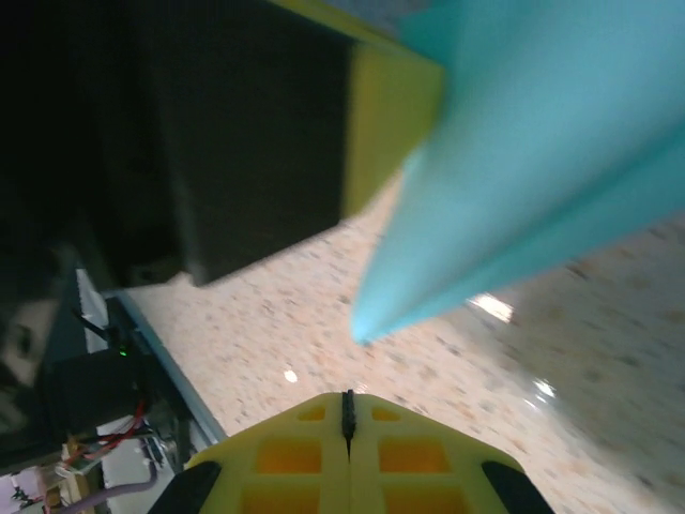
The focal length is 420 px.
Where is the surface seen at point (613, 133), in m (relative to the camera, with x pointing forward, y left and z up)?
(0.076, -0.050, 0.024)

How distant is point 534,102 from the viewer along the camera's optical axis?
0.086 metres

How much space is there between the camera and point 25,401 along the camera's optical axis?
298 mm

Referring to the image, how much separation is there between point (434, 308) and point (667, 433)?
0.056 meters

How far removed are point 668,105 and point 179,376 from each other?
325 millimetres

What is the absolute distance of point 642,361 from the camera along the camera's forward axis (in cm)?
8.0

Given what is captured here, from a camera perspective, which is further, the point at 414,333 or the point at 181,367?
the point at 181,367

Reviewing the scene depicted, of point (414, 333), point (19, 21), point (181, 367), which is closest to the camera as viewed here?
point (19, 21)

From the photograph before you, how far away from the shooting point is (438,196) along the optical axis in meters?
0.108

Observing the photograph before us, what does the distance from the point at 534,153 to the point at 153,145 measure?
0.074m

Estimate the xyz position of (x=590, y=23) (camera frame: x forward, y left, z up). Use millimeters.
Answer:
(76, -45, 44)

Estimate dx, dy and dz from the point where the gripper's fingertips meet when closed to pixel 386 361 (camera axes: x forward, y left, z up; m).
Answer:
(0.042, -0.012, 0.002)

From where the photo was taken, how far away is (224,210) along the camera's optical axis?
0.077 m

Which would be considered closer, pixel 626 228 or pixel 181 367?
pixel 626 228

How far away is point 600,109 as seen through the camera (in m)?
0.077

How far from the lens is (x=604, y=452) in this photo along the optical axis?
0.088 m

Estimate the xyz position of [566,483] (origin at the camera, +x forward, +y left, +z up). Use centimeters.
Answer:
(9.5, -5.1, -5.1)

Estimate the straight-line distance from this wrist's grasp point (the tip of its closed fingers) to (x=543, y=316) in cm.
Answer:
4.8

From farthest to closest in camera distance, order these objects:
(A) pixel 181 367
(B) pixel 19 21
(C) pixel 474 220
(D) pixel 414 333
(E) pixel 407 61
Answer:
1. (A) pixel 181 367
2. (D) pixel 414 333
3. (C) pixel 474 220
4. (E) pixel 407 61
5. (B) pixel 19 21

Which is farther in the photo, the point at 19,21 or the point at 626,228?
the point at 626,228

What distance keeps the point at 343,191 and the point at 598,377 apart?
0.065 meters

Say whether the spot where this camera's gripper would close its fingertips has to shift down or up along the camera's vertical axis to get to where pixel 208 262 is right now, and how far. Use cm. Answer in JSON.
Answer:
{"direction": "up", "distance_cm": 3.4}

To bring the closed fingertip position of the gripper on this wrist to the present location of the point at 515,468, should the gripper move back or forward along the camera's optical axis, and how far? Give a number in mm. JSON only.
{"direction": "back", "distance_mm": 32}

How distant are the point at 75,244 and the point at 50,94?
0.028 metres

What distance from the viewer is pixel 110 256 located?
83mm

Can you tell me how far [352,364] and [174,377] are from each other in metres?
0.227

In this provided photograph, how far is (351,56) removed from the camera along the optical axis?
66 mm
